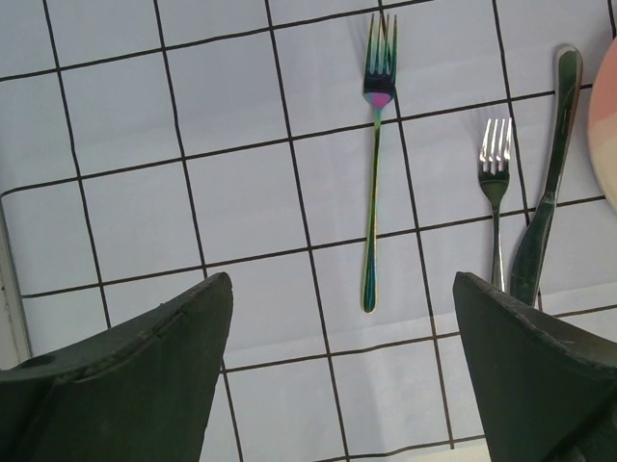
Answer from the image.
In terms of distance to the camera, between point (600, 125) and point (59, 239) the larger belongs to point (59, 239).
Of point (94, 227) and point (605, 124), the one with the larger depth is point (94, 227).
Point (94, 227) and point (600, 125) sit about three hundred eighty-one millimetres from each other.
